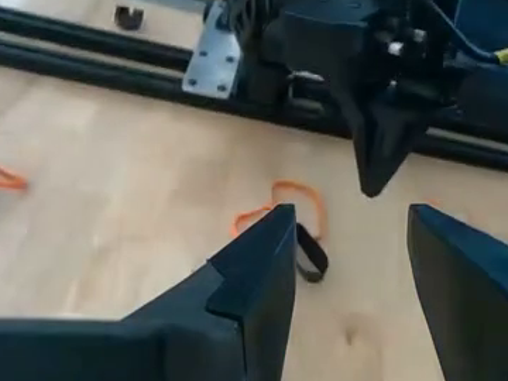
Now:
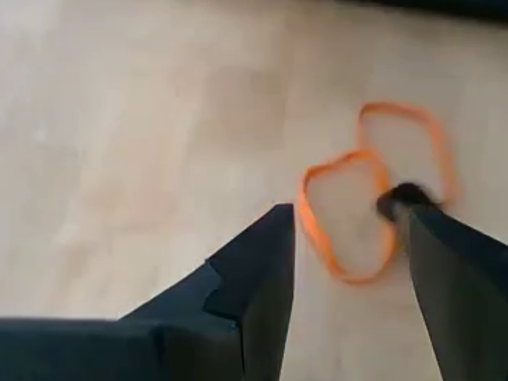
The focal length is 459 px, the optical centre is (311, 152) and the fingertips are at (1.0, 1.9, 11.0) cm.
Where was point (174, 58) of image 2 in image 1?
[164, 150]
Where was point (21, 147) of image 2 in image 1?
[67, 193]
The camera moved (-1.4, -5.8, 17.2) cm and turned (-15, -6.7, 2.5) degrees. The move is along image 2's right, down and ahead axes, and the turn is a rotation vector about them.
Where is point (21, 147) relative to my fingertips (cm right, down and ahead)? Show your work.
Match in image 1: (67, 193)
Lens distortion: small
Corrected for the turn = (67, 193) rotated by (15, 6.7, -2.5) degrees = (130, 82)
Parallax in x = 130 - 21 = 109 px
Pixels from centre = 130 - 311 = -181 px
Depth = (focal length * move right - pixels from centre * move ahead) / parallax = (459 * (-1.4) - (-181) * 17.2) / 109 = (-642.6 - (-3113.2)) / 109 = 2470.6 / 109 = 22.7 cm
Right of the camera: about -14.5 cm
Down from the camera: about -0.3 cm
Offset = (right, down, depth) - fingertips = (-14.5, -0.3, 22.7) - (1.0, 1.9, 11.0) = (-15.5, -2.2, 11.7) cm
Is that point where the fingertips would close? no
